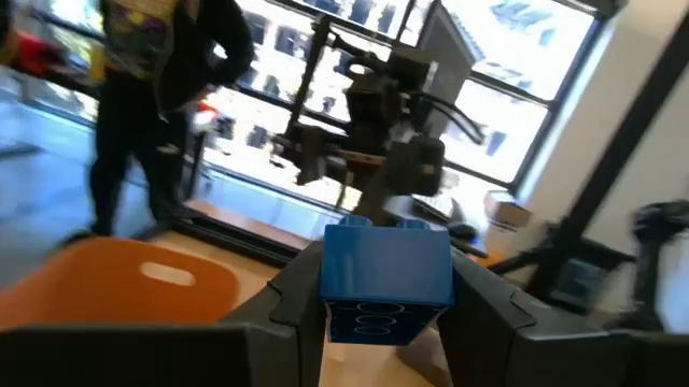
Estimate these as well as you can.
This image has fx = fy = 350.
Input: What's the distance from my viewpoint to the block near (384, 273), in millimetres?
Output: 81 millimetres
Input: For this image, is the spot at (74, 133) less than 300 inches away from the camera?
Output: yes
